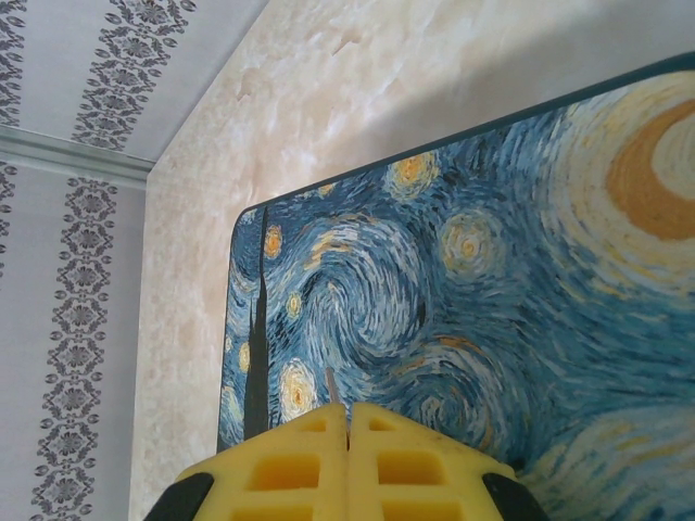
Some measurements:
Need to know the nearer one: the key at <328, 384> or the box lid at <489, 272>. box lid
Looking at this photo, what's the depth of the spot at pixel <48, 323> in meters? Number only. 0.605
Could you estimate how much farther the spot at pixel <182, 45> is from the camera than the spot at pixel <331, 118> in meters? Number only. 0.198
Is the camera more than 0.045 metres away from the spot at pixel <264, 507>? yes
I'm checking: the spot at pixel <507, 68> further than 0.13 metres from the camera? yes
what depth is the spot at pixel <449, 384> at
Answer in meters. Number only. 0.090
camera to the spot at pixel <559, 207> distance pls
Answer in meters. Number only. 0.078
